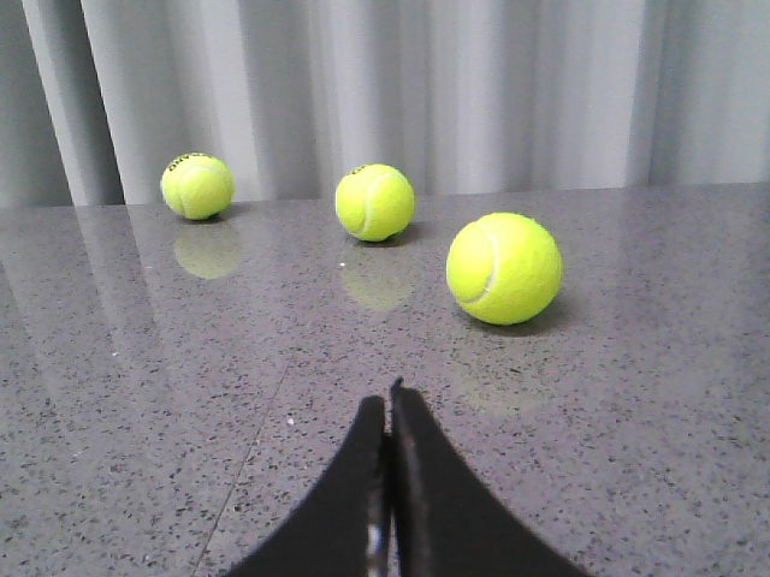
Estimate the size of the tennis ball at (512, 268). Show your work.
Physical size ~ 6.4 cm
Edge pixels: (446, 268), (561, 268)
Apparent size = 561 - 446 = 115 px
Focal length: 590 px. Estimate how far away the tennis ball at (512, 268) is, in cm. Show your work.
Depth = focal length * physical size / apparent size = 590 * 6.4 / 115 = 32.8 cm
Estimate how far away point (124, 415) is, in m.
0.288
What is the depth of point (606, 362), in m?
0.306
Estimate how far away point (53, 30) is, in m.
0.613
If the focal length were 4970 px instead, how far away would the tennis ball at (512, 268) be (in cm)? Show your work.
Depth = focal length * physical size / apparent size = 4970 * 6.4 / 115 = 276.6 cm
